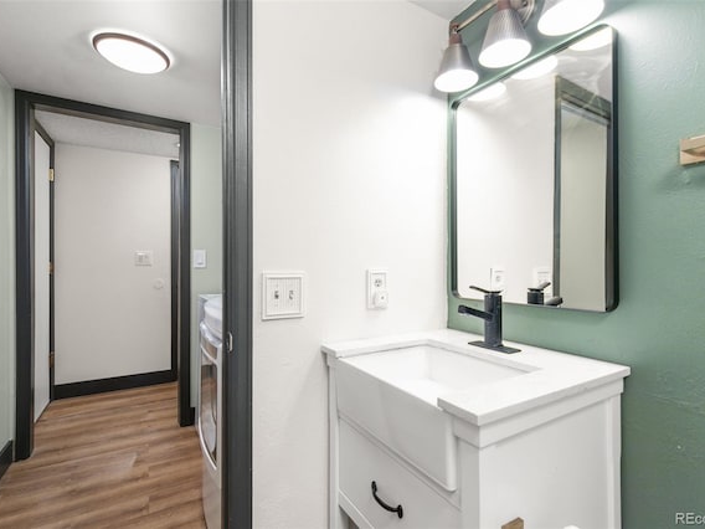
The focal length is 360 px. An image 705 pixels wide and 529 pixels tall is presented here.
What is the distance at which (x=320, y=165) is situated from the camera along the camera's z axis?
1.16m

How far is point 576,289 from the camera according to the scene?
3.34 ft

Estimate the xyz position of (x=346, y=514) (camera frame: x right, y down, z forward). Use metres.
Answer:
(-0.02, 0.79, 1.14)

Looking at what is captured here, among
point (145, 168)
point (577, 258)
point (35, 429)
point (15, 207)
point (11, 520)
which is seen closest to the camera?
point (577, 258)

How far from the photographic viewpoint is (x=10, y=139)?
210 cm

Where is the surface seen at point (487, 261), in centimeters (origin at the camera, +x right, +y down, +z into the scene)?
(48, -1, 128)

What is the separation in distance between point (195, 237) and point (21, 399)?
1351 millimetres

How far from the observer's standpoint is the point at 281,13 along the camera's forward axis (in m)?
1.09

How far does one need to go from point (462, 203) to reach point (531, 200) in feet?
0.89

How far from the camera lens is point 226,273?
1.05 meters

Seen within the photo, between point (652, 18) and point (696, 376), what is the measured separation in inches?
33.5

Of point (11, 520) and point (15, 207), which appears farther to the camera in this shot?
point (15, 207)

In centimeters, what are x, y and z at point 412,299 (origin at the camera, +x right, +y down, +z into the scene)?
(23, 13, 135)

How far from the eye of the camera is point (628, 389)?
91 centimetres

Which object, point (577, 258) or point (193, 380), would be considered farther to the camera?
point (193, 380)

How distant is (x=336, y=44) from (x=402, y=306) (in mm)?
918

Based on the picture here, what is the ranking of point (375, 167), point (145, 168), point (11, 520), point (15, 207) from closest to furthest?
point (375, 167) → point (11, 520) → point (15, 207) → point (145, 168)

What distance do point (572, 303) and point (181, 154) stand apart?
2587 millimetres

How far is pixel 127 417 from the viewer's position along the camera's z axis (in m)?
2.71

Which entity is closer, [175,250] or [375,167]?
[375,167]

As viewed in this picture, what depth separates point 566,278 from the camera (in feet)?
3.44

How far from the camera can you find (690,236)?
0.80m

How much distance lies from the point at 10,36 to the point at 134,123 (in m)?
0.87
